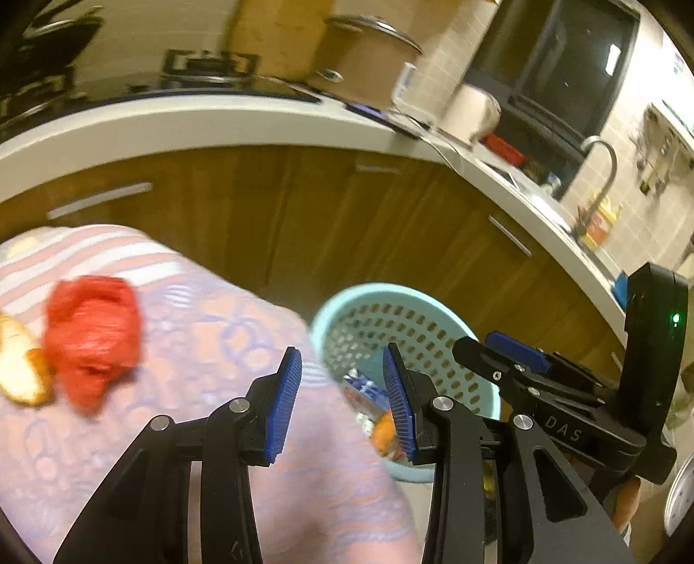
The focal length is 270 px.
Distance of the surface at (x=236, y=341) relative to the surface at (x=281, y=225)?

33.1 cm

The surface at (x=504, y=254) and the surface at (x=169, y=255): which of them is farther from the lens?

the surface at (x=504, y=254)

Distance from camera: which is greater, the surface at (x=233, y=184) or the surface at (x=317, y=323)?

the surface at (x=233, y=184)

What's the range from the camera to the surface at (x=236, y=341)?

19.0 cm

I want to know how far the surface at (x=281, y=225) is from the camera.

48.4 cm

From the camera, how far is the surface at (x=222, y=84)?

33.5 cm

